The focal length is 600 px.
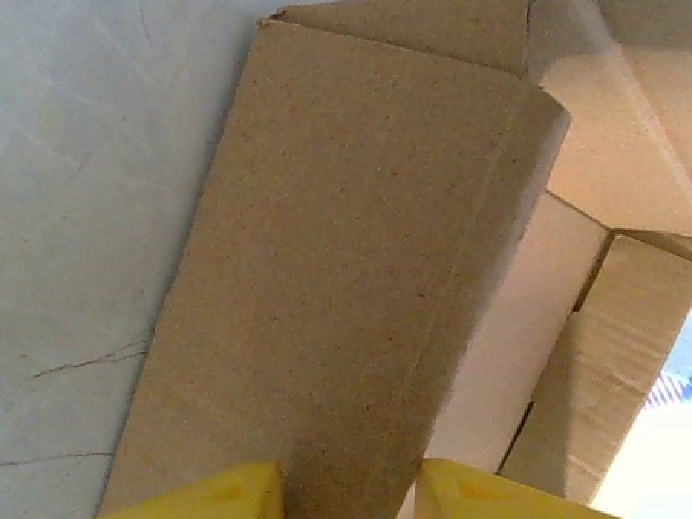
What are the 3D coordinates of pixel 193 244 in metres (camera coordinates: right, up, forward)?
(-0.027, 0.003, 0.108)

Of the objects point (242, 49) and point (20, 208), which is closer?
point (20, 208)

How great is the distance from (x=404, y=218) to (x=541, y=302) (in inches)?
8.45

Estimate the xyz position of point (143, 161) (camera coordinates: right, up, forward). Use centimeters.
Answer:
(-3.4, 1.6, 9.9)

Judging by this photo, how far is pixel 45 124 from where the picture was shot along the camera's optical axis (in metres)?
0.08

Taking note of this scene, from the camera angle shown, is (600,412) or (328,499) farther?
(600,412)

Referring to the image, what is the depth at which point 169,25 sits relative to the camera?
9.4cm

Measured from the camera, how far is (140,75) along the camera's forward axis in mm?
93

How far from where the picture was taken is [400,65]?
0.286 ft

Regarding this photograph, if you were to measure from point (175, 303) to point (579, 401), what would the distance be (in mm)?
274

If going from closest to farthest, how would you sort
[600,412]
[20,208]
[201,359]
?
[20,208] < [201,359] < [600,412]

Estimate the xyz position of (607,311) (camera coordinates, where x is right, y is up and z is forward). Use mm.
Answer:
(136, -27, 313)

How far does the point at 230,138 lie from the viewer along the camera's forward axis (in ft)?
0.34

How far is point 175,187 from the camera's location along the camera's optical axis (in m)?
0.11

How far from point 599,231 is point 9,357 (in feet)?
0.90

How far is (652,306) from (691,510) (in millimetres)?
582

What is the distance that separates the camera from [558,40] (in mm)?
91

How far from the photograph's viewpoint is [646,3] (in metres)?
0.08

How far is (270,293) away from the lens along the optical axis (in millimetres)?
99

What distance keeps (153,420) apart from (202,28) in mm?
70

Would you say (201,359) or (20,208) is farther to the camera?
(201,359)

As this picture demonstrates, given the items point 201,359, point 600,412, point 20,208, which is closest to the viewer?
point 20,208
